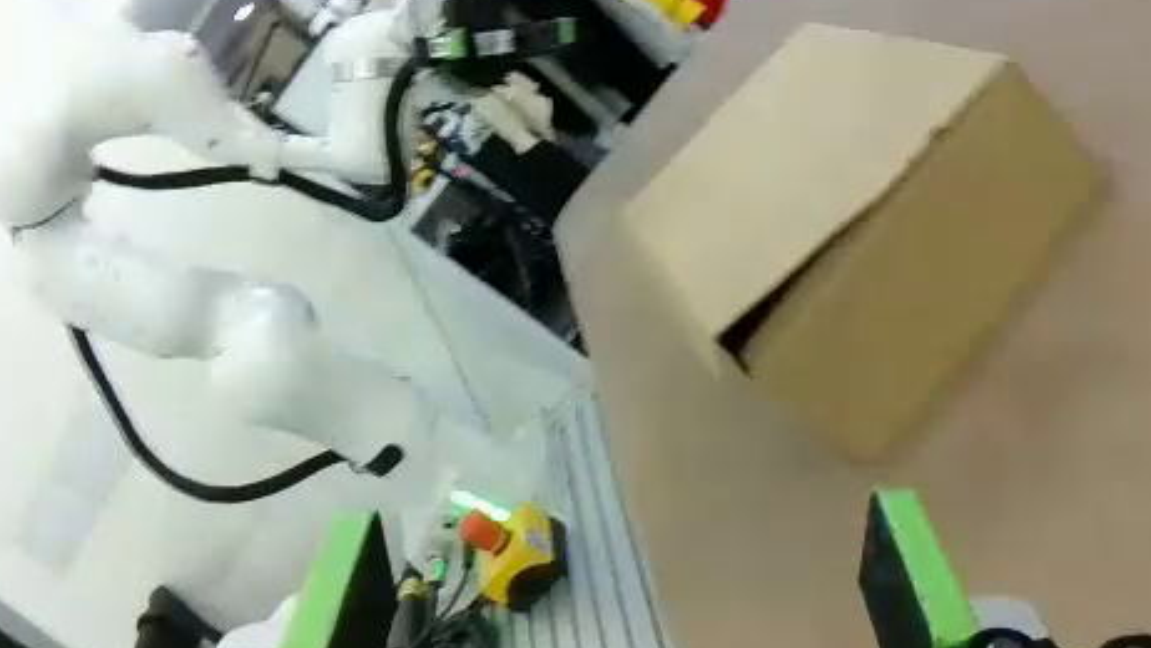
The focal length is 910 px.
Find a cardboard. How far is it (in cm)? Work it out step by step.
Pixel: (868, 205)
Endpoints: (730, 355), (1010, 64)
Size in the image = √((1010 − 730)² + (355 − 64)²) = 404 px
Actual size ≈ 18.0 cm
Distance from the camera = focal length × actual size ÷ size in the image = 910 × 18.0 ÷ 404 = 40.5 cm
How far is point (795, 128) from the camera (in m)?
0.486
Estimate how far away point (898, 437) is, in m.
0.410
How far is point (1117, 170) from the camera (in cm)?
38.4
